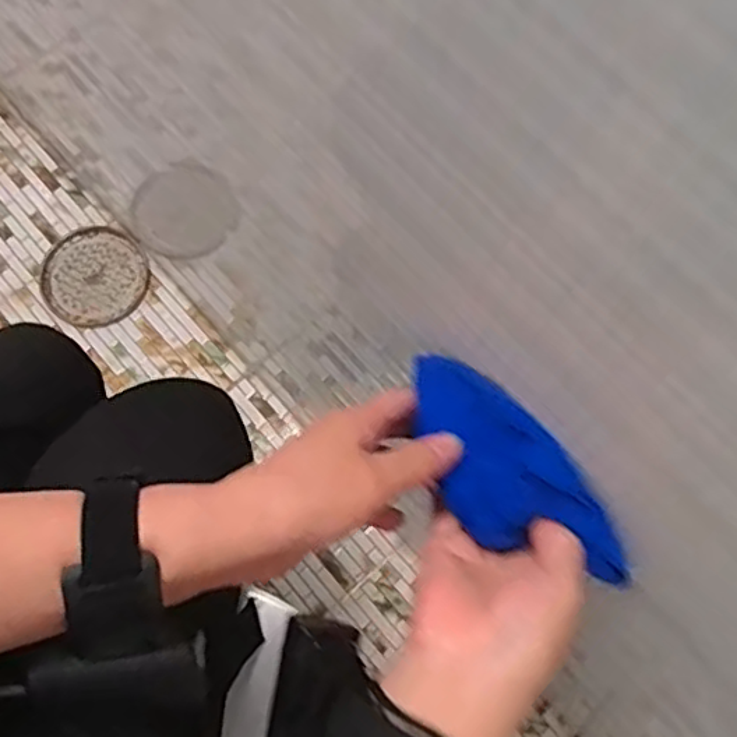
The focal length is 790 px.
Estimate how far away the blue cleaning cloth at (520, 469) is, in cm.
38.5
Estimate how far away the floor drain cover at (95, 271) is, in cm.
108.3
